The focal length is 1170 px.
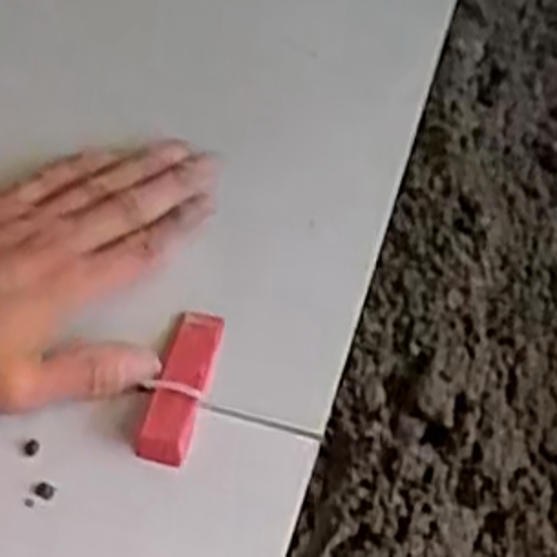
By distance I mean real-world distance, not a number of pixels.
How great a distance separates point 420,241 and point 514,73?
177 millimetres

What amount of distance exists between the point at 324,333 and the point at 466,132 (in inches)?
4.85

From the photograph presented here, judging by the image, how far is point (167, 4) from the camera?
0.775 m

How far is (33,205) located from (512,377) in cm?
25.5

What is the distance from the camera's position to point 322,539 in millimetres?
480

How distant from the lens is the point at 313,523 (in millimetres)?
485

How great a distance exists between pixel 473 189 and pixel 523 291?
0.275 feet

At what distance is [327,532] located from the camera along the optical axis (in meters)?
0.482

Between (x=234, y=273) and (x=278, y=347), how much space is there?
0.052m

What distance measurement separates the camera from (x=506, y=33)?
696mm

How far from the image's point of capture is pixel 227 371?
61.1 centimetres

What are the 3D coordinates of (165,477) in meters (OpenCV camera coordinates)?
(-0.048, 0.084, 0.490)

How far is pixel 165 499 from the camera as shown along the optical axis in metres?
0.486

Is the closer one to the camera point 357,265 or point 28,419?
point 28,419

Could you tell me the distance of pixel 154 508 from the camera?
19.02 inches

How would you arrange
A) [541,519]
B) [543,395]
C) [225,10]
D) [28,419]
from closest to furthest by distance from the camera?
[28,419] < [541,519] < [543,395] < [225,10]

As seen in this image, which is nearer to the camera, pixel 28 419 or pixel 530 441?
pixel 28 419

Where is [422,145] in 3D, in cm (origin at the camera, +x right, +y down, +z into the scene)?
(6.9, -6.3, 58.1)

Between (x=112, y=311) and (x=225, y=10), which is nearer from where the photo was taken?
(x=112, y=311)

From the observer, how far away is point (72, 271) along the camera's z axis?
512 mm

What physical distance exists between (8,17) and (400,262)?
0.819 feet

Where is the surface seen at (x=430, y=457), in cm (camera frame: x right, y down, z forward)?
(6.5, 7.7, 50.6)

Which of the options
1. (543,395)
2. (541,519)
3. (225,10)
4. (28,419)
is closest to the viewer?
(28,419)
